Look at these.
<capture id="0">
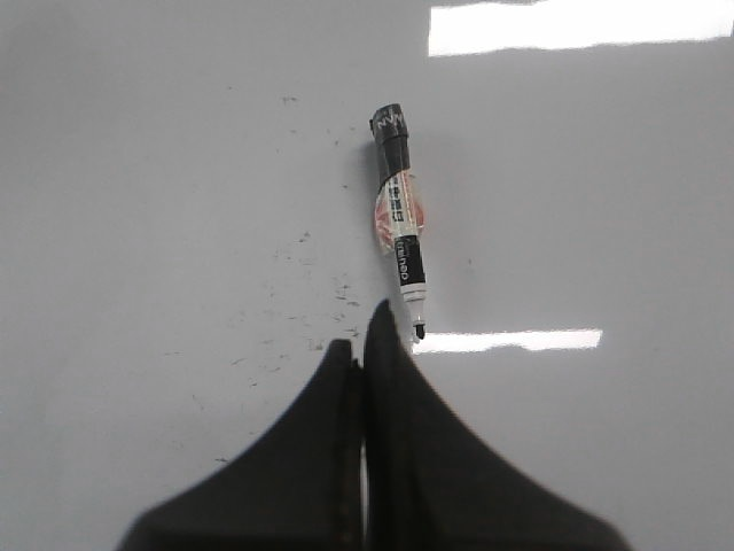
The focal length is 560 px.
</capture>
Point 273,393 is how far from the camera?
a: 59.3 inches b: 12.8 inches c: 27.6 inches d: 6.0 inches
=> b
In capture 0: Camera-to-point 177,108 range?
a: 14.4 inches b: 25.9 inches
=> a
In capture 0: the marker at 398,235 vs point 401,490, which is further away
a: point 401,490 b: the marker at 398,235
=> b
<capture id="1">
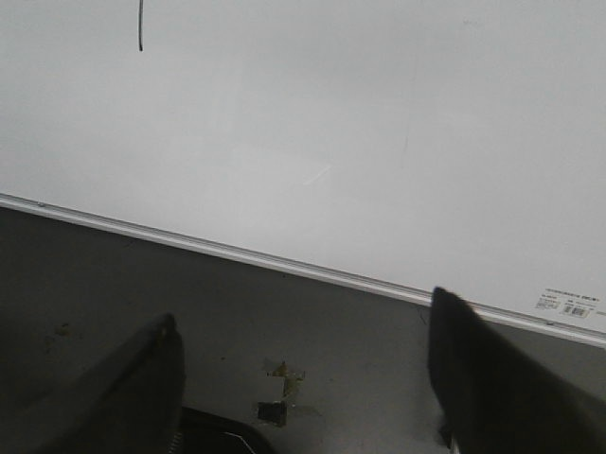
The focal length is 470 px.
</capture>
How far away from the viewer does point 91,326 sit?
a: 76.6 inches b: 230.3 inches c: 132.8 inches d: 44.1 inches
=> d
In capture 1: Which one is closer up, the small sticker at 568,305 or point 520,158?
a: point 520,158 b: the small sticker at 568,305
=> a
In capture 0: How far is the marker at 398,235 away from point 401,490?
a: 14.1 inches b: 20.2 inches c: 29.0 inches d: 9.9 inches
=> d
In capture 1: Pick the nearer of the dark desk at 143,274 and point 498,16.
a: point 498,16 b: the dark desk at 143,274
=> a
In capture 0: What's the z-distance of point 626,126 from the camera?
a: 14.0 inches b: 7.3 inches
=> a
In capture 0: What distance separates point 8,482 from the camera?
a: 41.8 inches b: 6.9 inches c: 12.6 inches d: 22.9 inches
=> c
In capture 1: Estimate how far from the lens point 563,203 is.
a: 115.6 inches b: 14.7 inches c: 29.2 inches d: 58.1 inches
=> b
